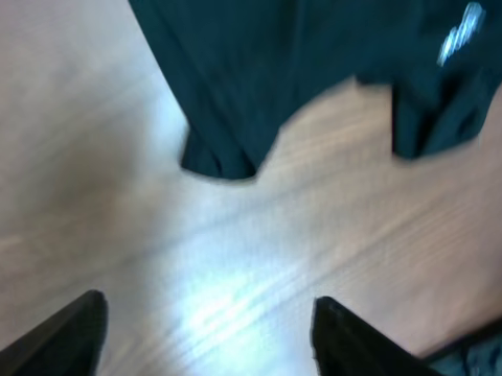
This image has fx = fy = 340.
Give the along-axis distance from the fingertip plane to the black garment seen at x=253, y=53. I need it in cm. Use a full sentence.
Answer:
The along-axis distance from the fingertips to the black garment seen at x=253, y=53 works out to 27.8 cm.
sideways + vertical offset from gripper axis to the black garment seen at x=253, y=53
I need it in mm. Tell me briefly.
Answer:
It's 41 mm right and 45 mm up.
